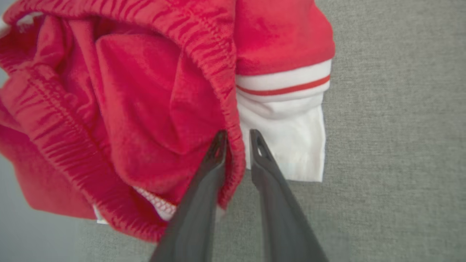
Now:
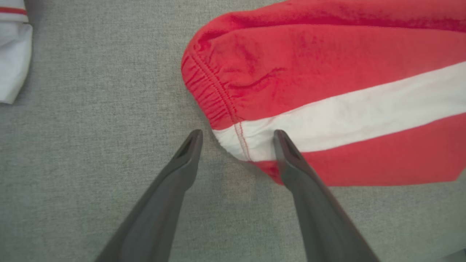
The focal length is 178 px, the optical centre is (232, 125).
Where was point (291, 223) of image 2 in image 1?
out of view
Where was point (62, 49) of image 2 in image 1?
[360, 114]
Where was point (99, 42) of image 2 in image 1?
[407, 108]
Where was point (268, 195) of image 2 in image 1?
out of view
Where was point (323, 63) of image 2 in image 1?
out of view
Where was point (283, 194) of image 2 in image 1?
out of view
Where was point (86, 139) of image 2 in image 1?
[401, 231]
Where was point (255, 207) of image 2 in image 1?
out of view
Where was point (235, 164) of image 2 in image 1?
out of view
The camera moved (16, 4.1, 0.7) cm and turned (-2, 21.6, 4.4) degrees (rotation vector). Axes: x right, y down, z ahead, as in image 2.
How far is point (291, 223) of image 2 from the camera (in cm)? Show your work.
In image 1: out of view, so can't triangulate
Depth: about 13.4 cm
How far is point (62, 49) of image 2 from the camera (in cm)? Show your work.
In image 1: (360, 114)
Lens distortion: too large to triangulate
Depth: about 12.6 cm
